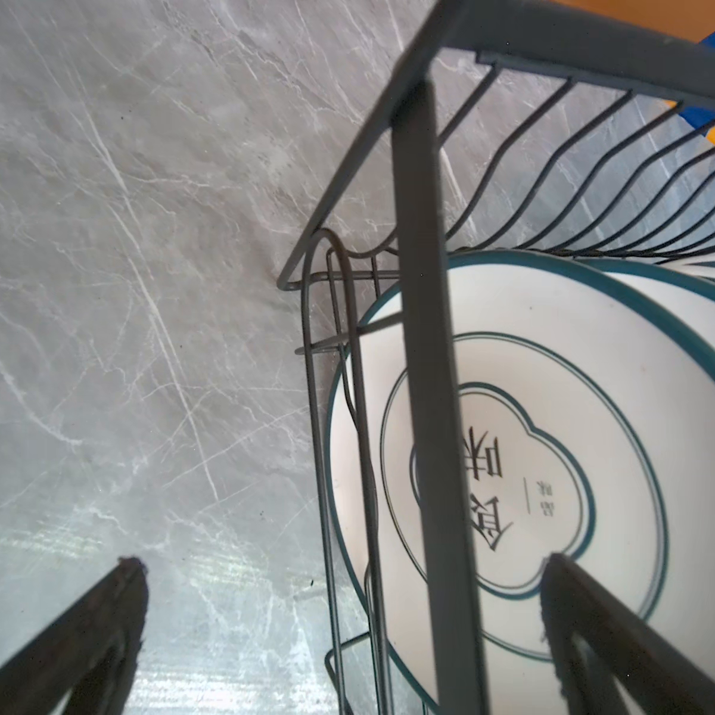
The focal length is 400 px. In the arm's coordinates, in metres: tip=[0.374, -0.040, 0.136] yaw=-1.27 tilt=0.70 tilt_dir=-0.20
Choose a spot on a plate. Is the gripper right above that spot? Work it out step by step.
Plate: pixel (656, 475)
Spot straight below the gripper: (250, 489)
Offset right in the image ≈ 0.101 m
Offset up in the image ≈ 0.018 m
Image right, in the arm's axes = (cos(yaw), sin(yaw)) = (cos(-1.27), sin(-1.27)) = (0.296, -0.955)
Image up, in the arm's axes = (-sin(yaw), cos(yaw)) = (0.955, 0.296)
Move = offset right × image right + offset up × image up = 0.101 × (0.296, -0.955) + 0.018 × (0.955, 0.296) = (0.047, -0.091) m
New position = tip + move = (0.374, -0.040) + (0.047, -0.091) = (0.421, -0.131) m
Length of the move = √(0.047² + (-0.091)²) = 0.102 m
Lined up (within 0.02 m)? 0.102 ≥ 0.02, so no
